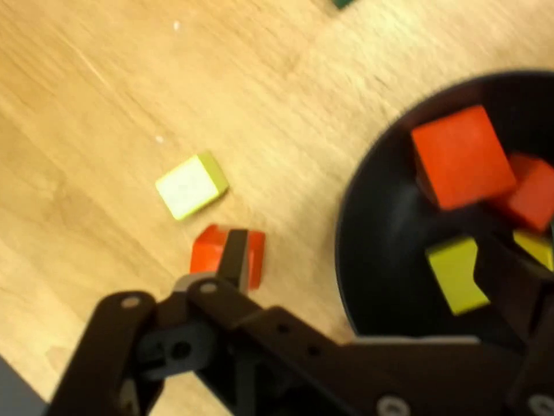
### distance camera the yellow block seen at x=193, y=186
roughly 0.266 m

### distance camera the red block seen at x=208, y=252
roughly 0.263 m

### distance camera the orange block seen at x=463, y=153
roughly 0.221 m

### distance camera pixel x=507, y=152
roughly 0.247 m

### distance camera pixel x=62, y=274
roughly 0.323 m

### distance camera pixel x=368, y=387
roughly 0.071 m

